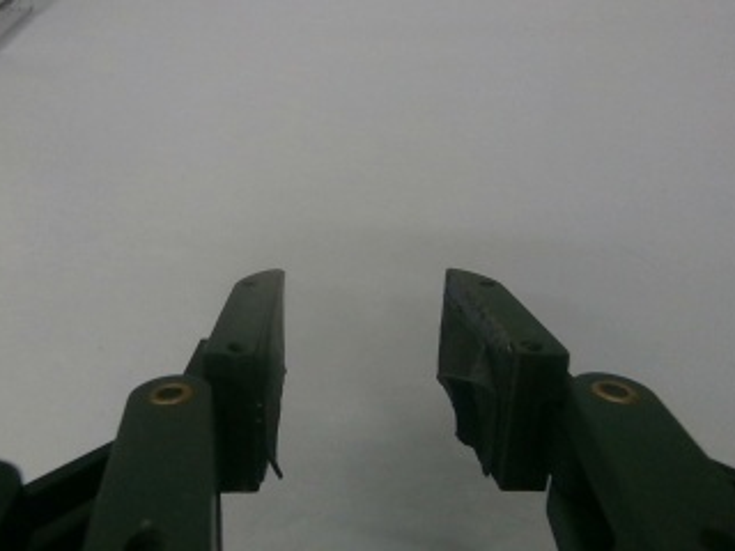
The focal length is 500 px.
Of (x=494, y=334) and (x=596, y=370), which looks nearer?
(x=494, y=334)

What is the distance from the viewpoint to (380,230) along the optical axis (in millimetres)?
166

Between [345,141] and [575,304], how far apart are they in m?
0.102

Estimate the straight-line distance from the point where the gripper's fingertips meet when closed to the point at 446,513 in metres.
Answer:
0.052

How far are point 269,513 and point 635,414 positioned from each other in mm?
86

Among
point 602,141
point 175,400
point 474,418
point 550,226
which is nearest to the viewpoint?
point 175,400

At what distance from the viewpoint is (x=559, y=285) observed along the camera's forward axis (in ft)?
0.489

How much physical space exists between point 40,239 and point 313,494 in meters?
0.141

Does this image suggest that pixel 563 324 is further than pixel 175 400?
Yes

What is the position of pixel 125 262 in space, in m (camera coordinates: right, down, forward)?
(-0.085, -0.004, 0.167)

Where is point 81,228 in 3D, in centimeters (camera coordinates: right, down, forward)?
(-10.8, -1.8, 17.9)

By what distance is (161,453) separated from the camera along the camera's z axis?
56 mm

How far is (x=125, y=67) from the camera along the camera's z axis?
24.3cm

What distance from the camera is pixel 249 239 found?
0.169 meters

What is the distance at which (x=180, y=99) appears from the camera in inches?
8.70

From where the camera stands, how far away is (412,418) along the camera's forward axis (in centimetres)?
12.9

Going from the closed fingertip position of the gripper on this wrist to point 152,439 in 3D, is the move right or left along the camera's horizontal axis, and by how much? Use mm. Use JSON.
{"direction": "left", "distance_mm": 23}

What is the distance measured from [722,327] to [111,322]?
17.4 centimetres

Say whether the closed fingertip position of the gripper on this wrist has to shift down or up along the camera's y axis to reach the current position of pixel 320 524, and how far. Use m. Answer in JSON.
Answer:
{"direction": "down", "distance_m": 0.052}

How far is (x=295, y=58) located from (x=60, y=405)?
0.178 metres

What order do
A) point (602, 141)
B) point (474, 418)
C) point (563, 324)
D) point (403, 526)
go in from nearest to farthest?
point (474, 418), point (403, 526), point (563, 324), point (602, 141)

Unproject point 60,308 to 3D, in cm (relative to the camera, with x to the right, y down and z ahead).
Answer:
(-10.3, 1.1, 15.8)

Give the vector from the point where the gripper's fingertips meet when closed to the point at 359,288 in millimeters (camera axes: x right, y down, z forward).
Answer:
(0, -3, 41)

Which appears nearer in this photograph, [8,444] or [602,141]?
[8,444]

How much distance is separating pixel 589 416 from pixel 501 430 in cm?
1.4

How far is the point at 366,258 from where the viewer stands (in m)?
0.160

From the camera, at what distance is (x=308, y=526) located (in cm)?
11.5
